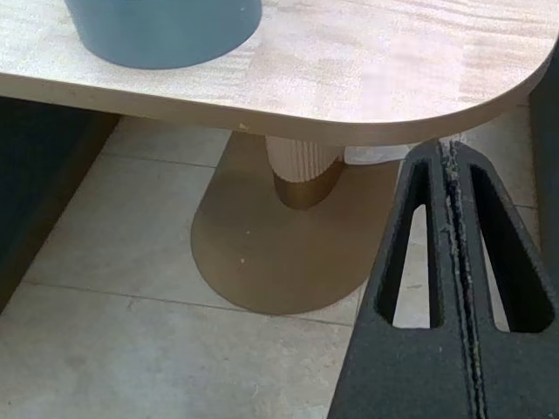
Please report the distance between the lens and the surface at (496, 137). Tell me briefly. The surface at (496, 137) sits about 128.7 cm away.
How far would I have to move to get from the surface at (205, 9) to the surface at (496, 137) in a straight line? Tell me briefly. Straight line: 110.8 cm.
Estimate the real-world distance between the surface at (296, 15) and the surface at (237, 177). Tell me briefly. Approximately 90.1 cm.
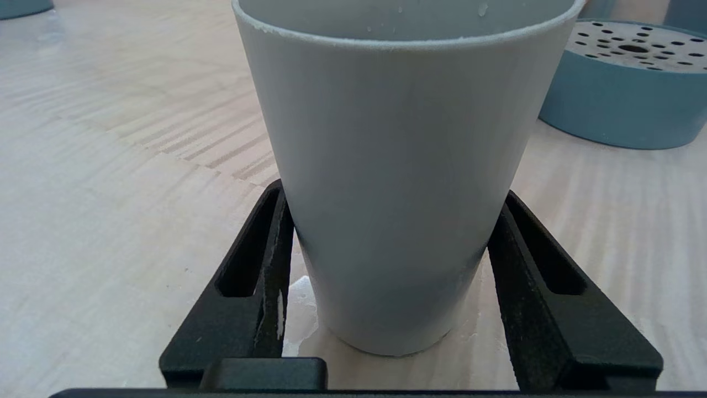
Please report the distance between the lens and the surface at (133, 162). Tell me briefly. The surface at (133, 162) sits about 24.1 cm away.
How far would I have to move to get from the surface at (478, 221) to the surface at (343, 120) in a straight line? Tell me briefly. Straight line: 4.3 cm.
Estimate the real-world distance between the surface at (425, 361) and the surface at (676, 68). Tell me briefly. Approximately 23.3 cm.
